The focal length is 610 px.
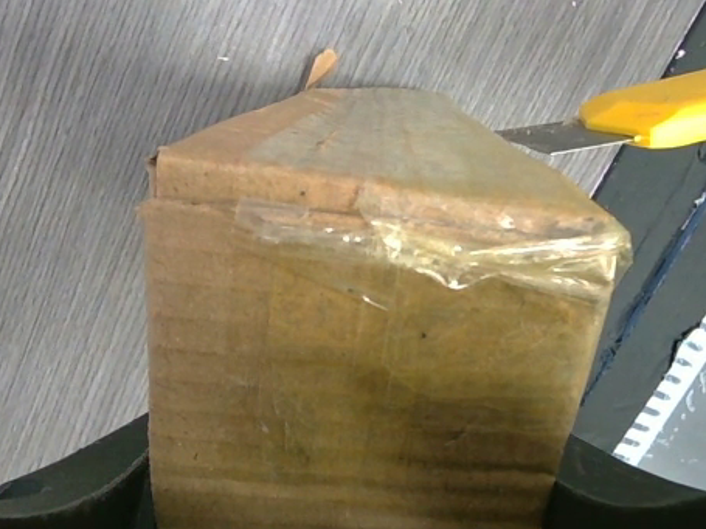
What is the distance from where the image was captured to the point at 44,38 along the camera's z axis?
0.205 metres

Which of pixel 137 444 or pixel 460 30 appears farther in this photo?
pixel 460 30

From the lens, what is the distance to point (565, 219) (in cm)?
6.7

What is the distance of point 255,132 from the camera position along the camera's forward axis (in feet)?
0.293

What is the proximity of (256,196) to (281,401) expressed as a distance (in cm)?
2.5

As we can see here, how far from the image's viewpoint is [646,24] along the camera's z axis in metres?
0.265

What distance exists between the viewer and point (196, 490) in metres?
0.077

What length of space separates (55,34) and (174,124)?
4.7 centimetres

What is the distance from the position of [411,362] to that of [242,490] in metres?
0.028

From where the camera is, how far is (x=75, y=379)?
243 mm

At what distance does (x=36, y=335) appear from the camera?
234mm

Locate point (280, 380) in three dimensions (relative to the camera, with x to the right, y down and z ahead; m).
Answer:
(-0.009, 0.014, 0.072)

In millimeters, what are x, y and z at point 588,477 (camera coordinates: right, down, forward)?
(31, 28, 77)

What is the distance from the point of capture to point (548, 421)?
0.242 feet

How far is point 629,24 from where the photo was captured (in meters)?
0.263

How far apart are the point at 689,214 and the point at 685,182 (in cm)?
1.8

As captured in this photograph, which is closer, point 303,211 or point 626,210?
point 303,211

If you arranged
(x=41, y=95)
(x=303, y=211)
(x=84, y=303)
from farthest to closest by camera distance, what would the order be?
1. (x=84, y=303)
2. (x=41, y=95)
3. (x=303, y=211)

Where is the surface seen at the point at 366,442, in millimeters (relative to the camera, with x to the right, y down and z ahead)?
(2, 22, 74)

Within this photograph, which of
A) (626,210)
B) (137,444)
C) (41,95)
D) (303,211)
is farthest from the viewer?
(626,210)

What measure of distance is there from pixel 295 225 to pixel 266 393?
0.068ft

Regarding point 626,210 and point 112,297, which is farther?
point 626,210

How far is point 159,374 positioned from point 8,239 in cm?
18.1
